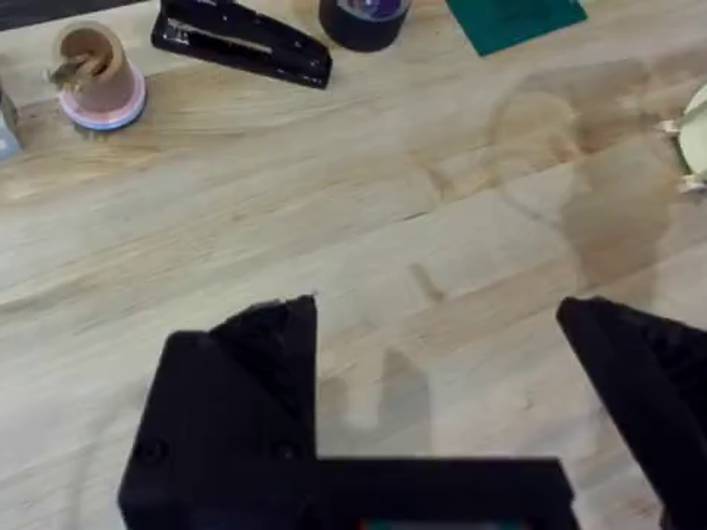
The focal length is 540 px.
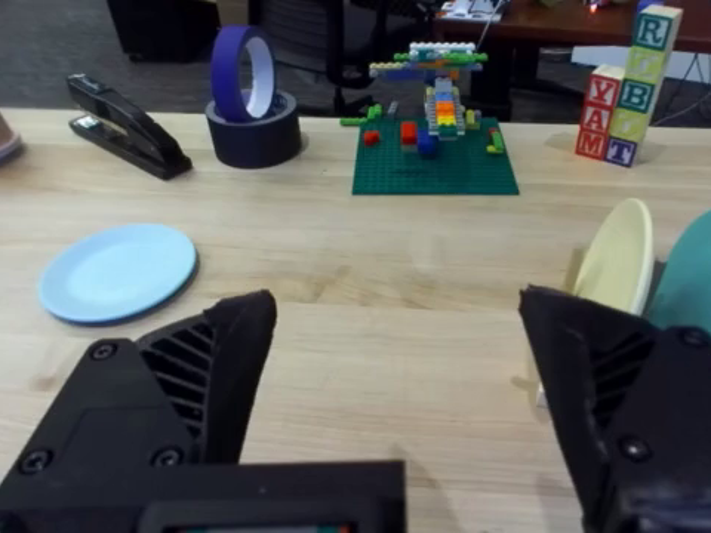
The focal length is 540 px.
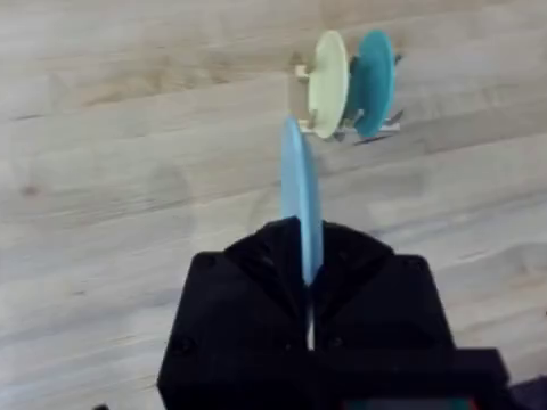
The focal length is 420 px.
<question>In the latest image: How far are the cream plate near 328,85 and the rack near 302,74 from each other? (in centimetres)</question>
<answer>7.1 centimeters</answer>
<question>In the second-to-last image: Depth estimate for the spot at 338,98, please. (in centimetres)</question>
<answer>203.9 centimeters</answer>
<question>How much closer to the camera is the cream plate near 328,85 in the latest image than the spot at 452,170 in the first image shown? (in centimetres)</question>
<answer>13.1 centimeters</answer>
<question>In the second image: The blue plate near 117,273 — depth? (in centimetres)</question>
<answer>44.4 centimeters</answer>
